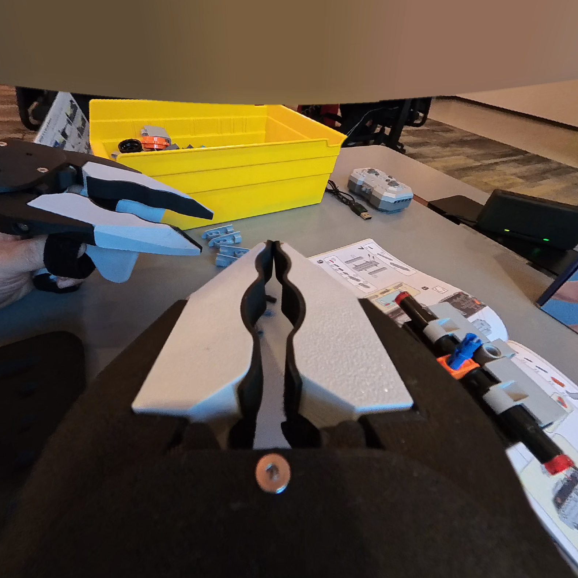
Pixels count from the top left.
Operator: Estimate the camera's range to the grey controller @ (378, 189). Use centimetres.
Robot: Around 44.2 centimetres.
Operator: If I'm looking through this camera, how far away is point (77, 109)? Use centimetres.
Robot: Around 112.9 centimetres.
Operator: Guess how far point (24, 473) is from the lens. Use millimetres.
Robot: Around 149 millimetres.
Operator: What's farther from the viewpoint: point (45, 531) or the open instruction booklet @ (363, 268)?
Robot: The open instruction booklet @ (363, 268).
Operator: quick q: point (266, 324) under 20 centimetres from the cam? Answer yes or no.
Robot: No.
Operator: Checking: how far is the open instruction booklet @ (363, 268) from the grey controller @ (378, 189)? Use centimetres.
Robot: Around 17.2 centimetres.
